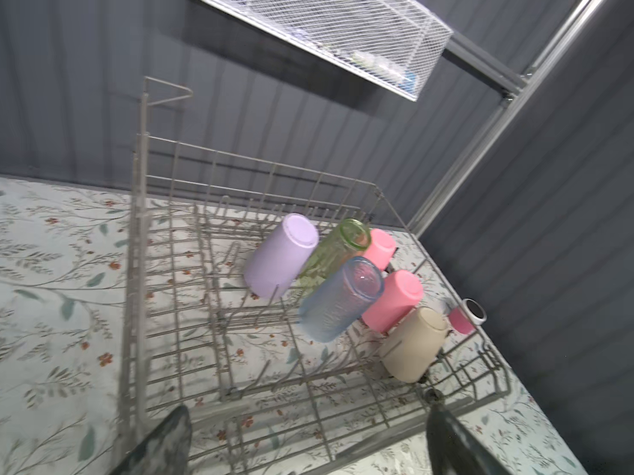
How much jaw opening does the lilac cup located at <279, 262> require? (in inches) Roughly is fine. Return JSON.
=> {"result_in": 3}
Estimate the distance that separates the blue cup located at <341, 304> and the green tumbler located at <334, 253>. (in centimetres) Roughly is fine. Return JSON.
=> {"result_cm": 9}
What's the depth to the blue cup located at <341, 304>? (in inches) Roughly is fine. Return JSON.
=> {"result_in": 16}
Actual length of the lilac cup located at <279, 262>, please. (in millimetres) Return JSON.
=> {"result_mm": 145}
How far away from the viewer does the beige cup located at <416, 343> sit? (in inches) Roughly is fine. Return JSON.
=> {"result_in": 17}
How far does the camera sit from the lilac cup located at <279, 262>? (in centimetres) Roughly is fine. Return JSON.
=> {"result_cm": 43}
